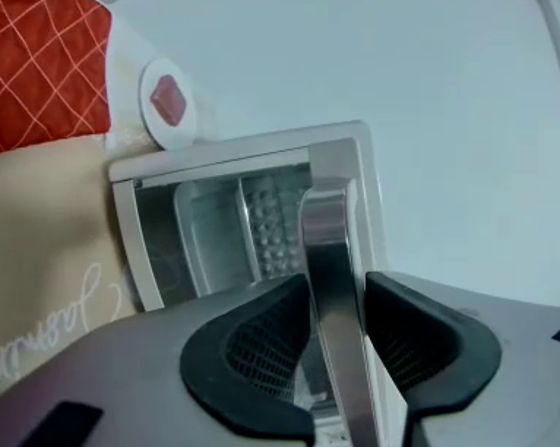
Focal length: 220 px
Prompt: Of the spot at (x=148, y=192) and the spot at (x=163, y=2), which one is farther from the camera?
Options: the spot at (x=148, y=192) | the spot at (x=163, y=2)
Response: the spot at (x=163, y=2)

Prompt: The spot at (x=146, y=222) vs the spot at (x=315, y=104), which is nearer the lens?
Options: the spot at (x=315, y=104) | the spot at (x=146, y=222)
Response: the spot at (x=146, y=222)

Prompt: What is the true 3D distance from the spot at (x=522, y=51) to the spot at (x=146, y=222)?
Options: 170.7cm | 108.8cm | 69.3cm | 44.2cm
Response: 108.8cm

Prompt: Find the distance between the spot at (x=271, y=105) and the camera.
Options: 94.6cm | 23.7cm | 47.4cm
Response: 47.4cm

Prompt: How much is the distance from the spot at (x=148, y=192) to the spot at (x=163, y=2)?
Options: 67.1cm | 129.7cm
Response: 67.1cm

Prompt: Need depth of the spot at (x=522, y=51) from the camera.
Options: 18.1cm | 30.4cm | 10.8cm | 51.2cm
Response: 30.4cm

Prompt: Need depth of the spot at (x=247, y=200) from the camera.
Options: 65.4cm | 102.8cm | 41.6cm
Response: 41.6cm

